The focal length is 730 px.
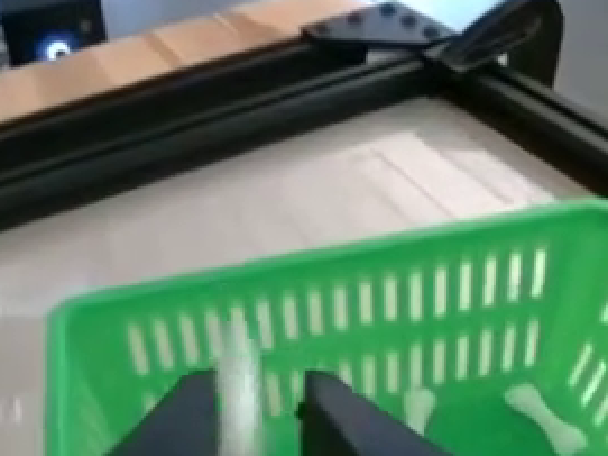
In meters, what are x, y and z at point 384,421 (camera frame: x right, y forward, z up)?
(0.010, 0.088, -0.023)

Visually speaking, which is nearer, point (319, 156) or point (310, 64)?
point (319, 156)

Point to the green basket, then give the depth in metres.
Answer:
[456,371], 0.216 metres

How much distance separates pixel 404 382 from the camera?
0.213m

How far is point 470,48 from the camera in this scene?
1.203ft

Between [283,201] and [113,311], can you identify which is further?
[283,201]

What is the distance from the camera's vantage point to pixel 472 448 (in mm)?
206

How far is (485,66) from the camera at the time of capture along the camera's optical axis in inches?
14.63

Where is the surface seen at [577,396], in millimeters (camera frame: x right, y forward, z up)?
(75, 210, -47)

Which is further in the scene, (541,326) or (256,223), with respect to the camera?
(256,223)

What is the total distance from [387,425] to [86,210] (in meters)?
0.258

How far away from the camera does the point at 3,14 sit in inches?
61.56

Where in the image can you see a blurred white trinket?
(243, 443)

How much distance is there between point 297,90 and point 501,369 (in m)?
0.192

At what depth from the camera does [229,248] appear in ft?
0.957

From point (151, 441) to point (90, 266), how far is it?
221 mm

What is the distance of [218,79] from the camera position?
0.381m

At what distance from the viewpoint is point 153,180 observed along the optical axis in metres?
0.334

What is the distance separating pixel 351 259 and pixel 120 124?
205 mm
